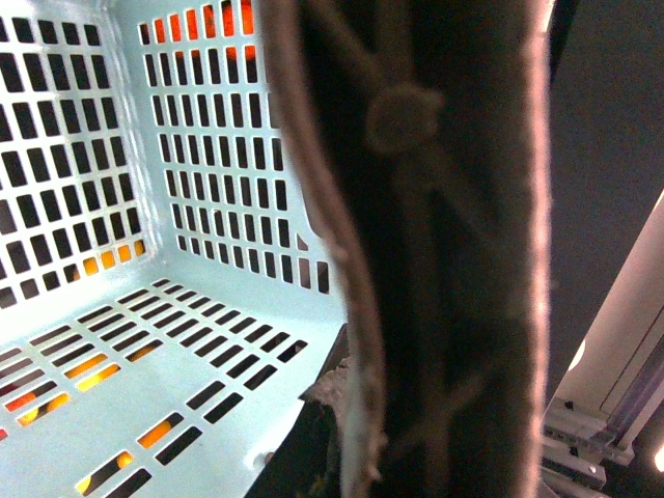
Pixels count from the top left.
sensor-to-slotted floor located at (x=156, y=342) distance (mm):
272
the surface at (x=18, y=351) camera depth (mm):
271
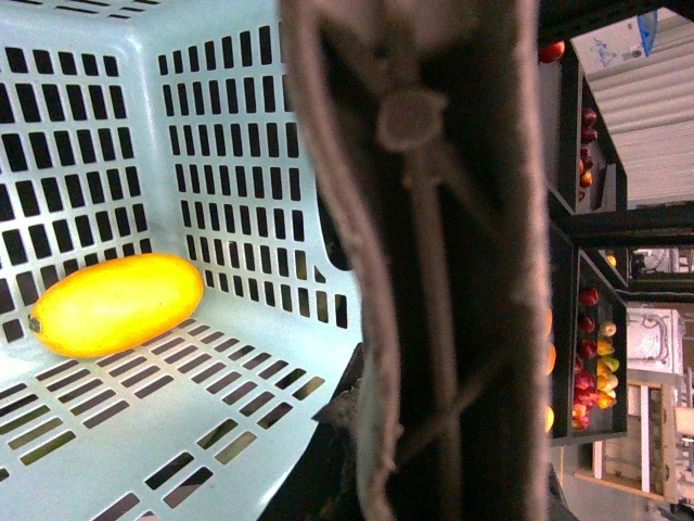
sensor-to-yellow-orange mango located at (x=114, y=305) distance (mm):
267
the surface at (x=230, y=249) camera depth (mm):
318
